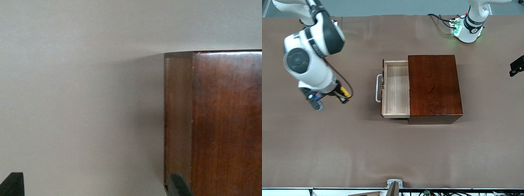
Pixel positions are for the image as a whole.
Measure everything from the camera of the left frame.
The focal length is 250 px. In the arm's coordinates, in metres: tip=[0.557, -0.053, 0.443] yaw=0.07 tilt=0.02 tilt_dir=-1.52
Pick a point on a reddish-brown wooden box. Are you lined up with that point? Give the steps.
Reddish-brown wooden box: pixel (248, 136)
Where the gripper would land: (107, 99)
Offset right in the image ≈ 0.239 m
Offset up in the image ≈ -0.041 m
Image right, in the arm's axes = (cos(yaw), sin(yaw)) = (cos(0.07), sin(0.07)) = (0.998, 0.070)
Image up, in the arm's axes = (-sin(yaw), cos(yaw)) = (-0.070, 0.998)
Move = offset right · image right + offset up · image up = 0.239 · (0.998, 0.070) + (-0.041) · (-0.070, 0.998) = (0.241, -0.024) m
New position = tip + move = (0.557, -0.053) + (0.241, -0.024) = (0.798, -0.077) m
Length of the move = √(0.241² + (-0.024)²) = 0.242 m
Lined up (within 0.02 m)? 0.242 ≥ 0.02, so no
